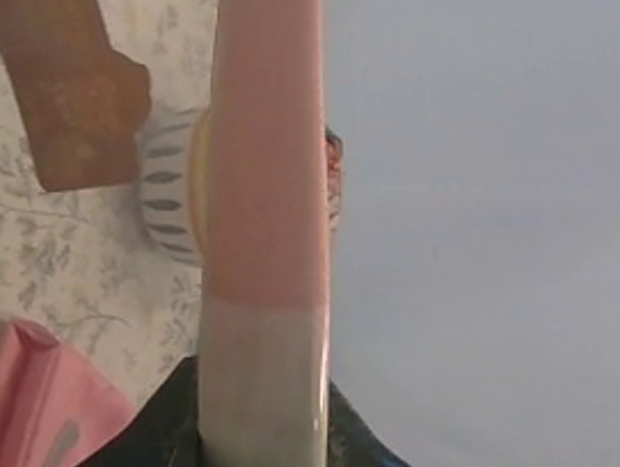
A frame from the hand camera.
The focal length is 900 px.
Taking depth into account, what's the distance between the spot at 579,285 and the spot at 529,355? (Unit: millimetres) 80 millimetres
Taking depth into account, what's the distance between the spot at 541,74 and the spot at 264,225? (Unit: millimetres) 770 millimetres
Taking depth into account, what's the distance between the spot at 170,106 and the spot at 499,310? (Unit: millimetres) 382 millimetres
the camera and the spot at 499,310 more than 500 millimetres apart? Yes
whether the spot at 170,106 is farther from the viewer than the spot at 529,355 No
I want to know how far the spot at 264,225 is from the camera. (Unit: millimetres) 105 millimetres
